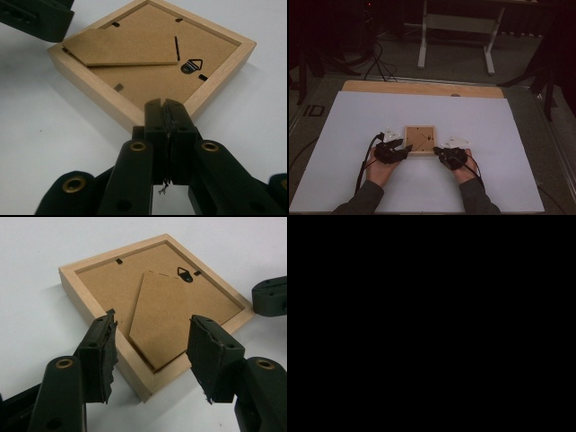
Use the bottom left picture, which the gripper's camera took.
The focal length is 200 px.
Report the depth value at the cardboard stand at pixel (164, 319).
approx. 0.146m
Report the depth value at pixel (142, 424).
approx. 0.130m
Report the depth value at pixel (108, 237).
approx. 0.235m
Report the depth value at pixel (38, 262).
approx. 0.194m
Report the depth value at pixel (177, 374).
approx. 0.125m
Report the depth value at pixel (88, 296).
approx. 0.144m
